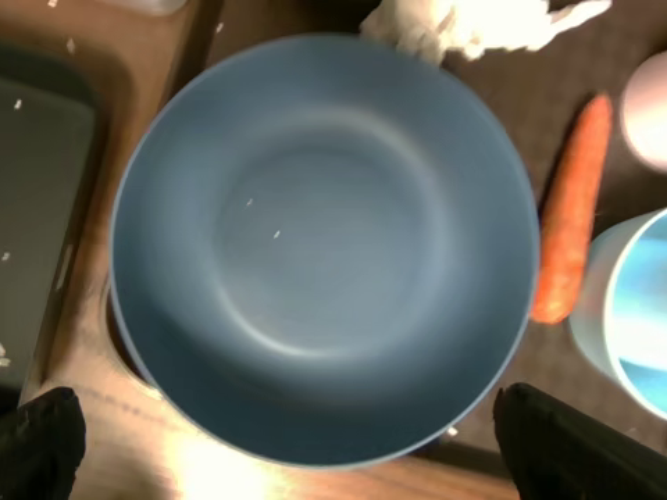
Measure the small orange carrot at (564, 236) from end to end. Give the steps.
Physical size ≈ 13.0 cm
Opposite edges: (548, 322), (590, 101)
Apparent size = √((590 − 548)² + (322 − 101)²) = 225 px
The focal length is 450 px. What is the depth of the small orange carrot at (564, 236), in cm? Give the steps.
Distance from the camera = focal length × physical size / apparent size = 450 × 13.0 / 225 = 26.0 cm
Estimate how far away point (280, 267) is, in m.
0.252
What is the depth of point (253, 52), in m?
0.206
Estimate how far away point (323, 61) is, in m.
0.218
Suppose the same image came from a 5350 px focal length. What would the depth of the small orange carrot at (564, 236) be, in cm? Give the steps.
Distance from the camera = focal length × physical size / apparent size = 5350 × 13.0 / 225 = 309.1 cm
